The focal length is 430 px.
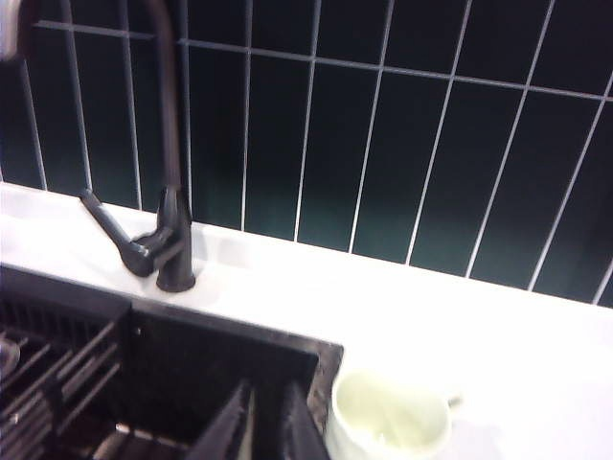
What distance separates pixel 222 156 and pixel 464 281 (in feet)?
1.16

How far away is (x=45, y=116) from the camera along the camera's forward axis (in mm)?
606

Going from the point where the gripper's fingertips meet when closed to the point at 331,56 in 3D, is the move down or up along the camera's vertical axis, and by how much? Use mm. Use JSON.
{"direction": "up", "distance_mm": 230}

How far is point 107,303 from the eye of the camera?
0.52 meters

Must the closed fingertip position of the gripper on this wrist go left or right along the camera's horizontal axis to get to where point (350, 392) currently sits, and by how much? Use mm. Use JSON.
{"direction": "right", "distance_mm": 40}

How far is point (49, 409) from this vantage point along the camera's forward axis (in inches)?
16.77

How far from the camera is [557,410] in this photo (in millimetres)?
455

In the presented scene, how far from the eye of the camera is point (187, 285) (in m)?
0.57

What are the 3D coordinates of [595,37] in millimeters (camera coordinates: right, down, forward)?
(278, -187, 426)

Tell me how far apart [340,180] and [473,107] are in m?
0.17

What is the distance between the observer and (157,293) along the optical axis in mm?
556

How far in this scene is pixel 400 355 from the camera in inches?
19.87

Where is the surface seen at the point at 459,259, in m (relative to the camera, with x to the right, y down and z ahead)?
(0.189, 0.039, 0.561)

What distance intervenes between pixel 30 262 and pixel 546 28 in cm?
67.2

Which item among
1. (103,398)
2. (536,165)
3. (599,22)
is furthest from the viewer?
(103,398)

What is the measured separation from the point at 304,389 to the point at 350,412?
0.13m

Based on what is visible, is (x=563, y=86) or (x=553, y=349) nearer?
(x=563, y=86)

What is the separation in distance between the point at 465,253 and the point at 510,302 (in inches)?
3.26

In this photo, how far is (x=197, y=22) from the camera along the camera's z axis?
0.51 meters

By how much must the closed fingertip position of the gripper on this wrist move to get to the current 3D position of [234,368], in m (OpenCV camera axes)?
(-0.083, 0.129, 0.422)

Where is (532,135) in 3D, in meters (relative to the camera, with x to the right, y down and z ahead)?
(0.241, -0.102, 0.479)

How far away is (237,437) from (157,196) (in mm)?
578

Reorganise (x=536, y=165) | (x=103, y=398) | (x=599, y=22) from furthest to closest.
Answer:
(x=103, y=398) → (x=536, y=165) → (x=599, y=22)

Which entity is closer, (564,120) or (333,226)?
(564,120)

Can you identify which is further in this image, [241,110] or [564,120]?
[241,110]

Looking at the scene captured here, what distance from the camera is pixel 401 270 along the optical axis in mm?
577

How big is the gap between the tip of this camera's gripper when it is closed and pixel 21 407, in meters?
0.42
